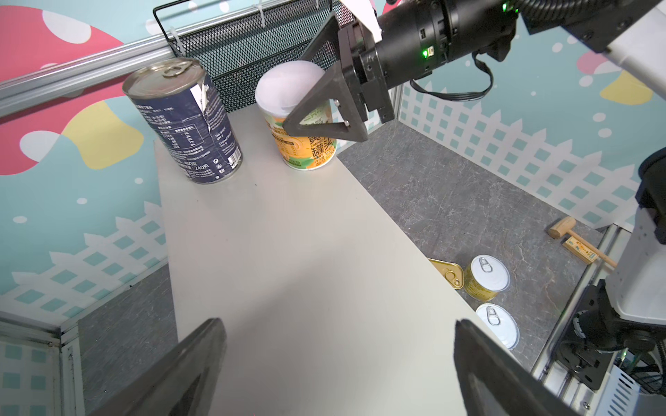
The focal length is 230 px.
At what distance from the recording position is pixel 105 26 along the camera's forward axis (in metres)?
0.371

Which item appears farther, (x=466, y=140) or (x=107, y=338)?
(x=466, y=140)

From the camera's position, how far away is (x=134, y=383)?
6.3 centimetres

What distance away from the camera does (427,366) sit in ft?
0.540

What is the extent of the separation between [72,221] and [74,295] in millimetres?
202

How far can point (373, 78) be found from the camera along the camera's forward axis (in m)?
0.184

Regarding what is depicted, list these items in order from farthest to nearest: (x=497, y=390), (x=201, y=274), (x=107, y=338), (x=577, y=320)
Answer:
(x=107, y=338) → (x=577, y=320) → (x=201, y=274) → (x=497, y=390)

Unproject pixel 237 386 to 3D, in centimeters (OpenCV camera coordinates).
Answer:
(-7.1, 12.3, 16.5)

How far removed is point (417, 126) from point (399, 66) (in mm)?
813

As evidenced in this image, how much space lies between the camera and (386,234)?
231mm

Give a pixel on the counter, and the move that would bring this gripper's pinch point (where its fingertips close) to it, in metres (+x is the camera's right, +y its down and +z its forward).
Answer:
(288, 234), offset (-0.049, -0.019, 0.143)

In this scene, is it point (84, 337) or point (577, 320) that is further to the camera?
point (84, 337)

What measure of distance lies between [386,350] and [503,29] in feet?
0.807

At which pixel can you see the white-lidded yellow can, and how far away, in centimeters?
(306, 151), 26.4 centimeters

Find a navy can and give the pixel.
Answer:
[184,122]

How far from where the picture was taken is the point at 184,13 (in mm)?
421

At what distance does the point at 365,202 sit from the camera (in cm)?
25.6

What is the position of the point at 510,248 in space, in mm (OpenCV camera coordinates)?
(436, 112, 585)

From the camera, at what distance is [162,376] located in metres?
0.066

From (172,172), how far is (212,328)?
283 millimetres
